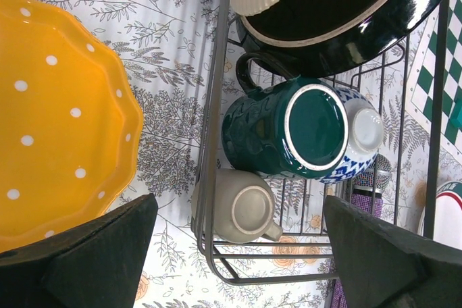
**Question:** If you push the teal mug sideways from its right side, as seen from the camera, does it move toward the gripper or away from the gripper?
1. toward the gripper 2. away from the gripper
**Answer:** 1

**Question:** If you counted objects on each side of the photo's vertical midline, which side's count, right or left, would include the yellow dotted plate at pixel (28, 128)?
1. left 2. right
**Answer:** 1

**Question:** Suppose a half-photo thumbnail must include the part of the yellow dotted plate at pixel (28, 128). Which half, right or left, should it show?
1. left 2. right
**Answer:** 1

